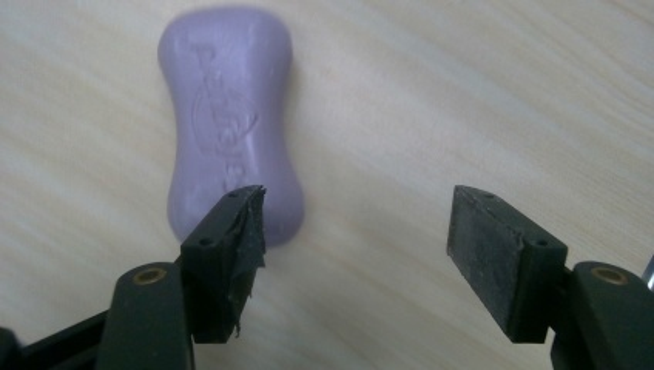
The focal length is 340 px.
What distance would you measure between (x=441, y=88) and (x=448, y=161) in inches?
1.30

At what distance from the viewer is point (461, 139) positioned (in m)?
0.15

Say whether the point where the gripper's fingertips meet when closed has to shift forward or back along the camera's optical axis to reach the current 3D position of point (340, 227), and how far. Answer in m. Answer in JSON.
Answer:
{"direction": "forward", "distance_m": 0.036}

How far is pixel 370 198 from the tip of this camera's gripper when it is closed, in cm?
3.8

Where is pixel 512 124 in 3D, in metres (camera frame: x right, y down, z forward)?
(0.084, -0.027, 0.150)

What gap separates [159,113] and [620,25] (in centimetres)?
21.3

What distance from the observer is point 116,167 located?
0.490 feet

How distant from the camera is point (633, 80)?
0.15 metres

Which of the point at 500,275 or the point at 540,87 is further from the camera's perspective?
the point at 540,87

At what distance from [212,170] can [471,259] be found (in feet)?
0.31

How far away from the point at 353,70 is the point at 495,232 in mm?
100

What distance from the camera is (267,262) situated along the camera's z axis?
14.7 cm

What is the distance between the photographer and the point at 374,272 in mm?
148

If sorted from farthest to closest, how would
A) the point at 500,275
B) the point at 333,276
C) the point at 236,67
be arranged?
the point at 333,276 > the point at 236,67 > the point at 500,275

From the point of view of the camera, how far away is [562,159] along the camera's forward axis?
0.490 feet

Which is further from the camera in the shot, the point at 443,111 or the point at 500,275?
the point at 443,111

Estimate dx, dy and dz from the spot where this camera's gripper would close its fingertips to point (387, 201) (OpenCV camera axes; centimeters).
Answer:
(1.8, 0.1, 3.6)

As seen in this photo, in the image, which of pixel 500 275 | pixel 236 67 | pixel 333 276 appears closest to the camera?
pixel 500 275

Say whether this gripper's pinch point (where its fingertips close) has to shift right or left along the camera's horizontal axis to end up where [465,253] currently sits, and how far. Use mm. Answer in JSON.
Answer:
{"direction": "right", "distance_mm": 30}

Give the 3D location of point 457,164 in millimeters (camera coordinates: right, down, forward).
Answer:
(58, -9, 149)

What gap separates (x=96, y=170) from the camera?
14.9 centimetres

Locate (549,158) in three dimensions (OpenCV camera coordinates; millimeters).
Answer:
(100, -12, 149)

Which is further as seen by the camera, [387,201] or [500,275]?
[387,201]

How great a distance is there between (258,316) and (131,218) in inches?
2.81

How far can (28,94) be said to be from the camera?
151mm

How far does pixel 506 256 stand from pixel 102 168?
0.16 m

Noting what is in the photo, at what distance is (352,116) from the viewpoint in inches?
5.93
